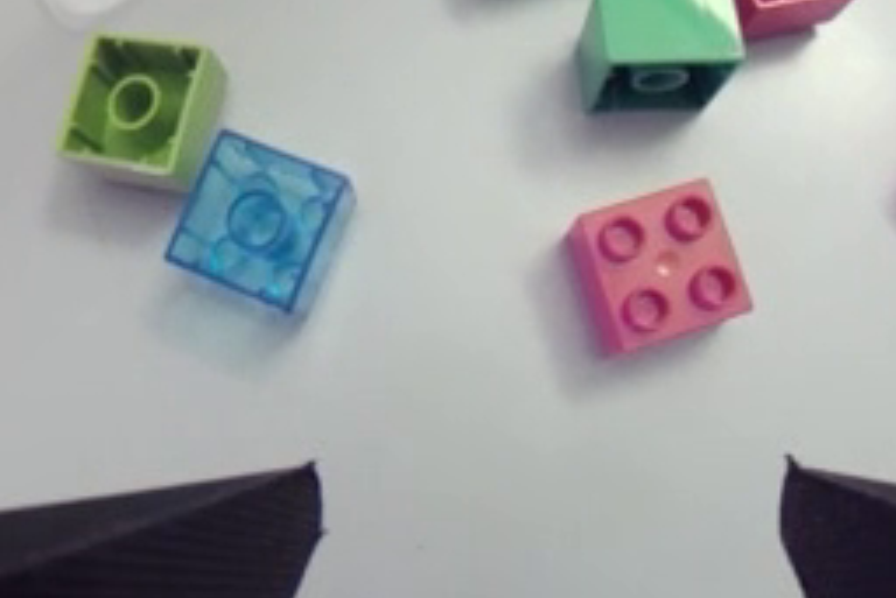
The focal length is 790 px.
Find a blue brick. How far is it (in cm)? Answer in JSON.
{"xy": [274, 201], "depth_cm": 16.2}
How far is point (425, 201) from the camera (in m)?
0.19
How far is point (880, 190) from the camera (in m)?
0.20
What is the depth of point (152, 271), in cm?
17.7
